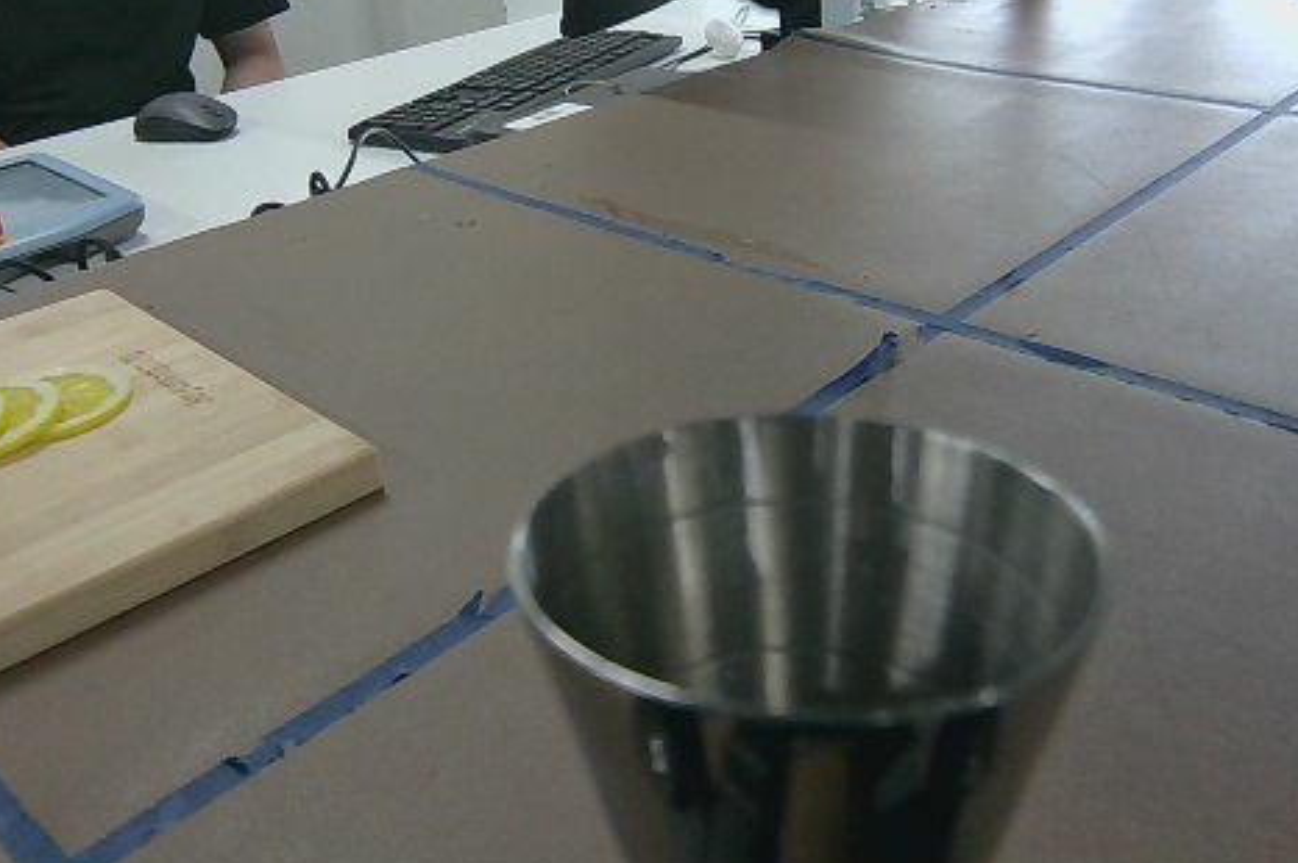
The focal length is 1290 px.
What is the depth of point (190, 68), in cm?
179.3
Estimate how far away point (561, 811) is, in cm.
32.7
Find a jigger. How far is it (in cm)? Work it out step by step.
Position in the image: (714, 577)
Edges: (550, 670), (1073, 670)
Span in the image = 1073 − 550 = 523 px
Real span ≈ 6.9 cm
Depth = focal length × real span ÷ span in the image = 1290 × 6.9 ÷ 523 = 17.0 cm
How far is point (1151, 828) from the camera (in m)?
0.311
